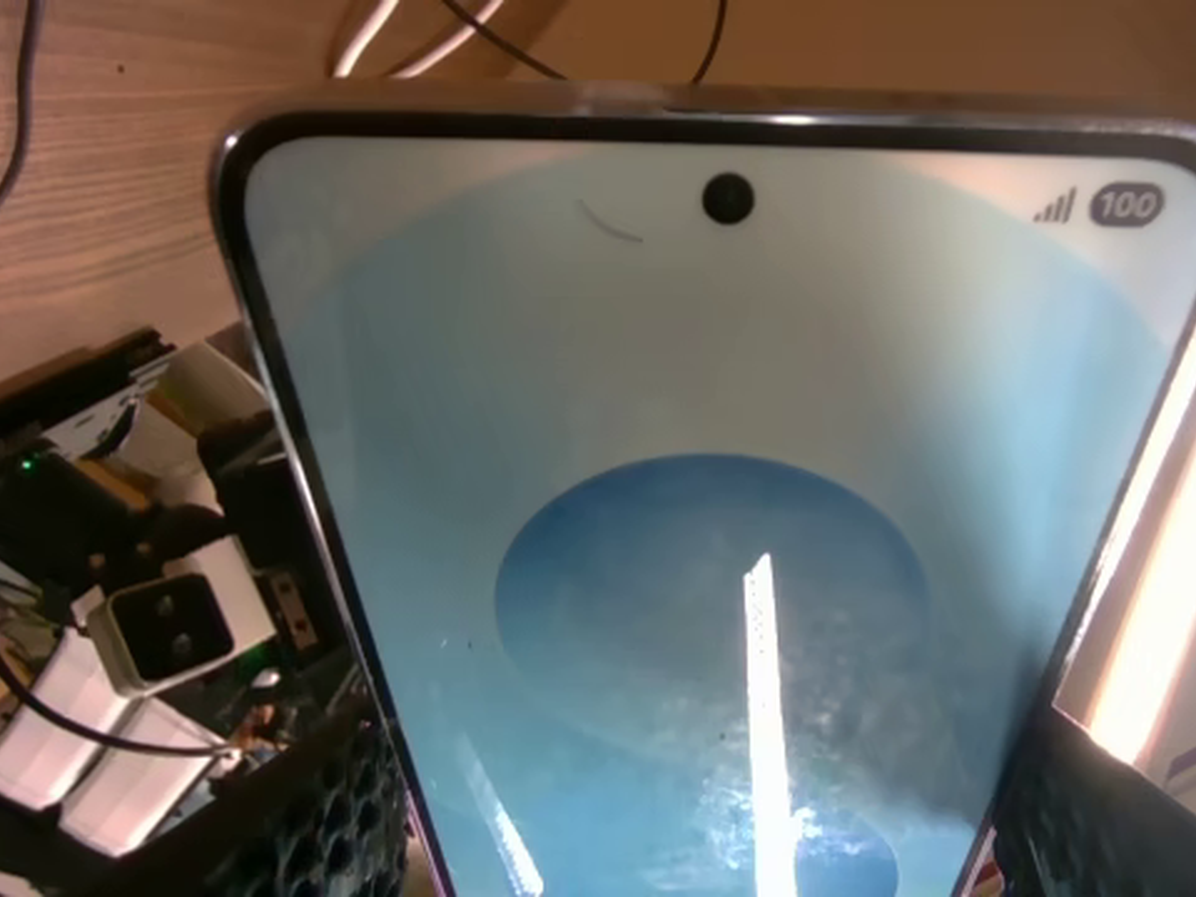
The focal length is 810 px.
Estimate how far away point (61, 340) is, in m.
0.460
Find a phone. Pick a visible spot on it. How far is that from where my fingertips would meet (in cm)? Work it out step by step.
Where the fingertips would meet: at (696, 736), depth ≈ 9.5 cm
Phone: at (733, 357), depth ≈ 6.1 cm
Forward = object depth − fingertip depth = 6.1 − 9.5 = -3.4 cm
Right of the fingertips ≈ 0.3 cm
Down from the fingertips ≈ -4.1 cm
Total distance = √(forward² + right² + down²) = √((-3.4)² + 0.3² + (-4.1)²) = 5.3 cm
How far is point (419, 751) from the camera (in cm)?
8.5
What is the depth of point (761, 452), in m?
0.066
